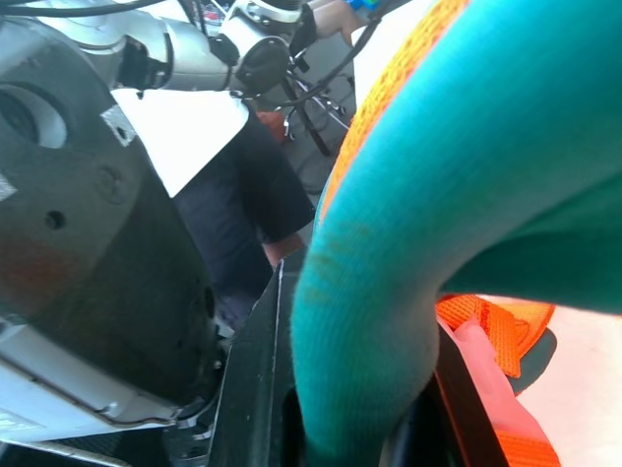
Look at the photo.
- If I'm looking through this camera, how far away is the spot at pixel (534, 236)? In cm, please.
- About 5.7 cm.
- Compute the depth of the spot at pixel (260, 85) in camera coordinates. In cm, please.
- About 42.1 cm.
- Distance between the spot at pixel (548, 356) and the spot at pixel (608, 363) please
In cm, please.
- About 3.1 cm.
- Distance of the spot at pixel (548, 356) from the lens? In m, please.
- About 0.256 m.
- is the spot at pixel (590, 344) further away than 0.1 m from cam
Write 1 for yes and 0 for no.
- 1
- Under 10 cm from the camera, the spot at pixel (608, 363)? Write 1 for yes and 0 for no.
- 0
